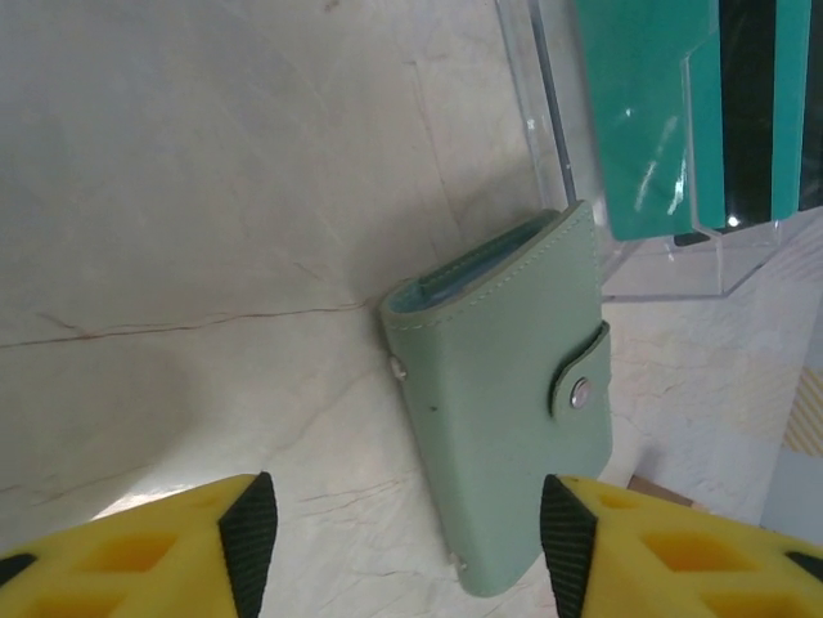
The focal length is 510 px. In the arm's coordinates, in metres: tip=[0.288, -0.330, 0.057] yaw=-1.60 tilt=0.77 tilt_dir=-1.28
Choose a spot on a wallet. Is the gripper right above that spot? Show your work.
Wallet: at (508, 412)
Spot straight below the gripper: (299, 433)
Offset right in the picture: about 0.052 m
Offset up in the picture: about -0.003 m
Picture right, in the arm's axes = (cos(yaw), sin(yaw)) = (cos(-1.60), sin(-1.60)) = (-0.029, -1.000)
Picture up, in the arm's axes = (-sin(yaw), cos(yaw)) = (1.000, -0.029)
Move = offset right * picture right + offset up * picture up = 0.052 * (-0.029, -1.000) + (-0.003) * (1.000, -0.029) = (-0.005, -0.052) m
Goal = tip + move = (0.288, -0.330) + (-0.005, -0.052) = (0.283, -0.382) m
Length of the move = sqrt((-0.005)^2 + (-0.052)^2) = 0.052 m
Lined up (within 0.02 m)? 0.052 >= 0.02, so no
